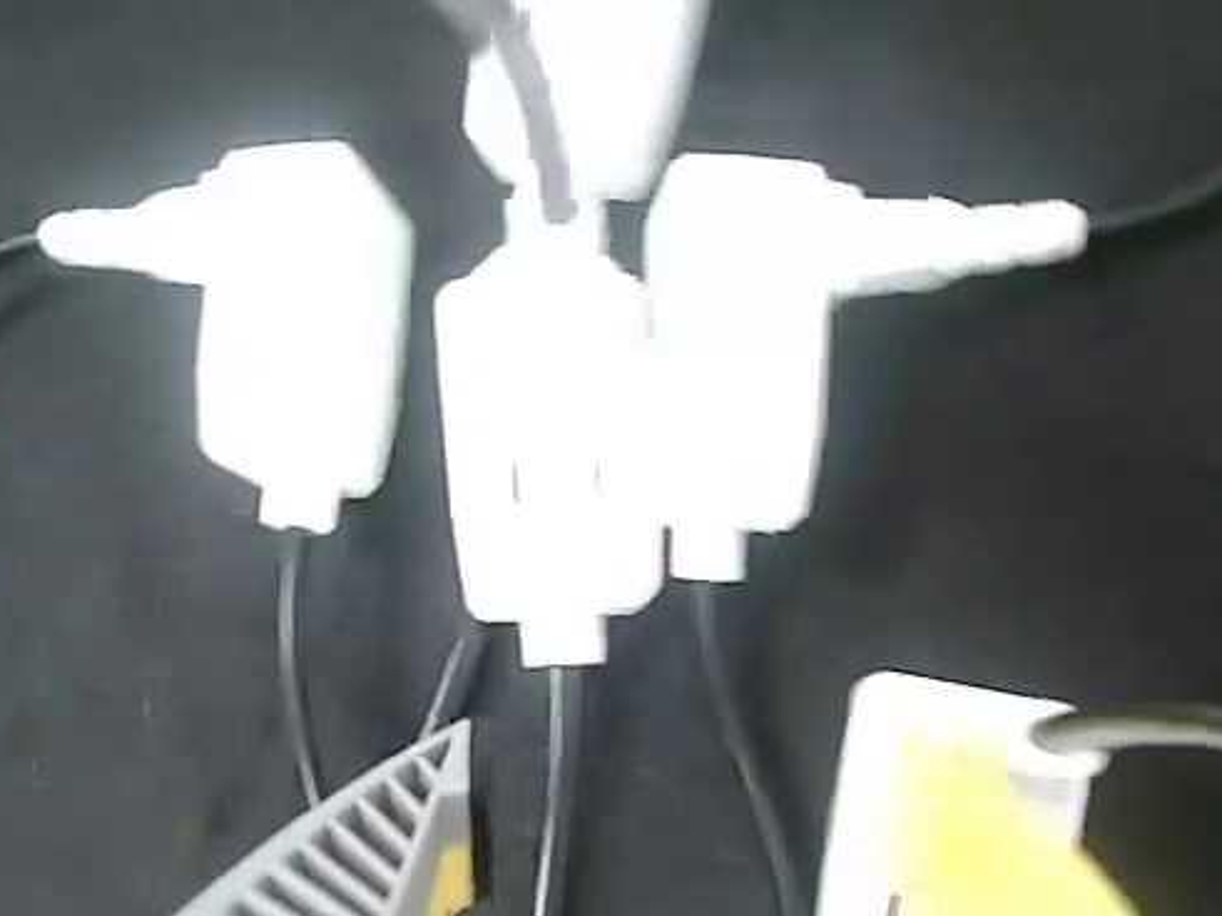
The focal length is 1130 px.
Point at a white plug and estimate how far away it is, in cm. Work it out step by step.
Location: (289, 235)
Edges: (198, 367), (397, 209)
Size in the image = sqrt((397 - 198)^2 + (367 - 209)^2) = 254 px
Physical size: about 3.9 cm
Depth = focal length * physical size / size in the image = 1130 * 3.9 / 254 = 17.4 cm
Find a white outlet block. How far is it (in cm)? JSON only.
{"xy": [899, 710], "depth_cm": 14.3}
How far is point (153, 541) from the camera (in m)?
0.192
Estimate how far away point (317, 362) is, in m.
0.166
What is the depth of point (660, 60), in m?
0.171
